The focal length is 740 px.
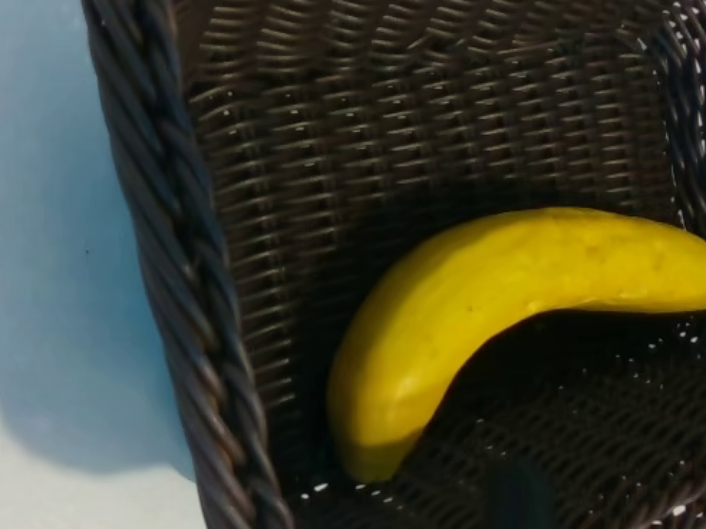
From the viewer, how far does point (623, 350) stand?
0.23 m

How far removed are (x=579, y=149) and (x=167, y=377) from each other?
0.446 feet

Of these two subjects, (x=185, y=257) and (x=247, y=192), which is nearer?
(x=185, y=257)

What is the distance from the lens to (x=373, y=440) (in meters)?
0.17

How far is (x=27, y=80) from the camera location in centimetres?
16.3

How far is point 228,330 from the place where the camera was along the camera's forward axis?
11.3cm

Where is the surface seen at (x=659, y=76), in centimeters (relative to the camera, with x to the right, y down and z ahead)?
(10.2, -6.2, 24.4)

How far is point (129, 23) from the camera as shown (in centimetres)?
11.0

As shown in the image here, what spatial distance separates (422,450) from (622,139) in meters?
0.12

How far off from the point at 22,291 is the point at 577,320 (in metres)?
0.15

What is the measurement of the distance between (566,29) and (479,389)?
0.351 ft

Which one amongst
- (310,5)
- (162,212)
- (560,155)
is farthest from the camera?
(560,155)

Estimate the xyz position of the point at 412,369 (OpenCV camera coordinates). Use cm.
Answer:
(1.4, 2.4, 17.0)

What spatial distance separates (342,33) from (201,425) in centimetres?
10.5

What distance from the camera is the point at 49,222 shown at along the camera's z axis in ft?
0.55

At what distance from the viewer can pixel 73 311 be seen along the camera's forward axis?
0.17m

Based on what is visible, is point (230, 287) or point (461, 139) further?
point (461, 139)

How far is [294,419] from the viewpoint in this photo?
0.613 feet

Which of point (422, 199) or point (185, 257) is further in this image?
point (422, 199)

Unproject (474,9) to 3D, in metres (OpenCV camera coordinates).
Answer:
(0.031, -0.065, 0.189)

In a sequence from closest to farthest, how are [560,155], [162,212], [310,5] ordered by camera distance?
1. [162,212]
2. [310,5]
3. [560,155]

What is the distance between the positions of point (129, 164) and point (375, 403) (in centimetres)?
8.4

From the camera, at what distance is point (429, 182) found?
0.658 ft
